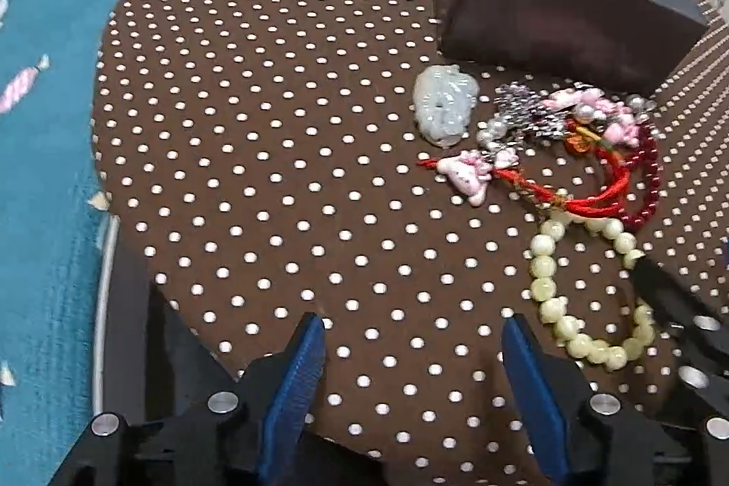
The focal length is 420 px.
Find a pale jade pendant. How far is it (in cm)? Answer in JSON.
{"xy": [444, 105], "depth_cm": 18.7}
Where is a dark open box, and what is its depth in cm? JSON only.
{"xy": [549, 13], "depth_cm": 17.8}
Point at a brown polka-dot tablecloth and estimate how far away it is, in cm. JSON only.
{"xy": [278, 122], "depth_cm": 17.7}
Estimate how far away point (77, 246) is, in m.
0.378
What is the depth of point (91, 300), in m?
0.370
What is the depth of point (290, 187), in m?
0.163
